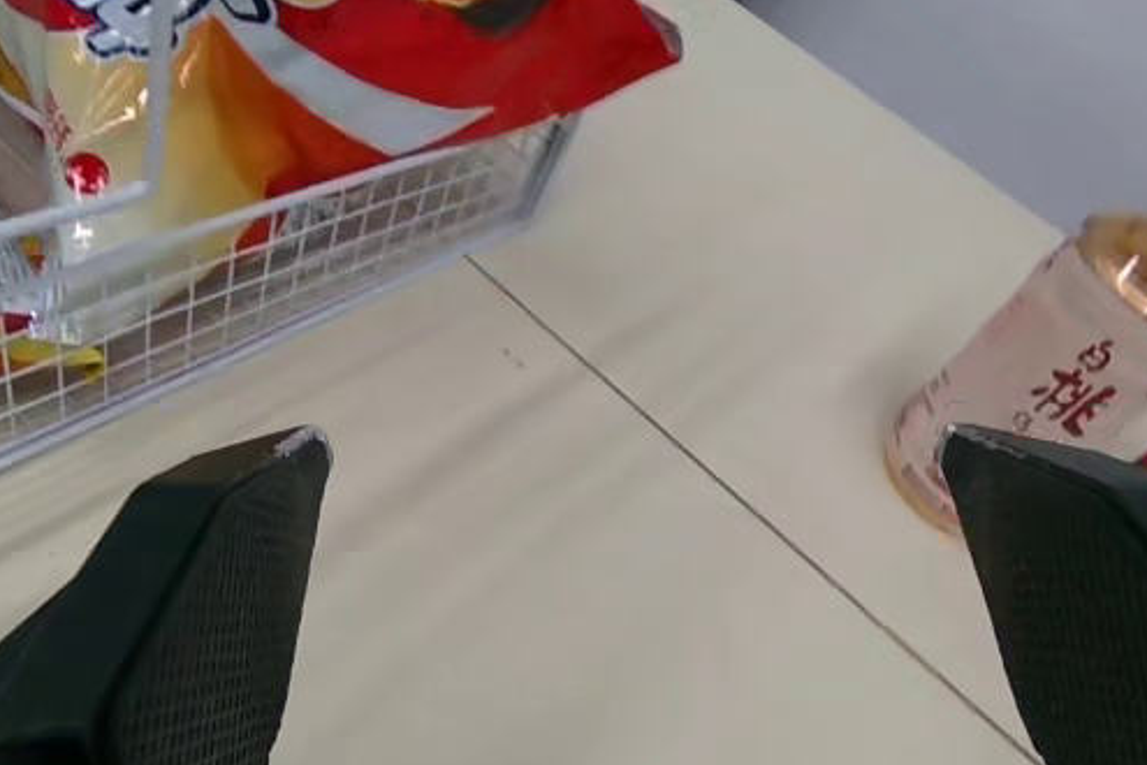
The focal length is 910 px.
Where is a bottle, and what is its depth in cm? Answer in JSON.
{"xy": [1127, 314], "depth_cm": 26.9}
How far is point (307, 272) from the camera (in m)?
0.32
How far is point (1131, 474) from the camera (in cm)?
7.8
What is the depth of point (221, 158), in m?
0.23
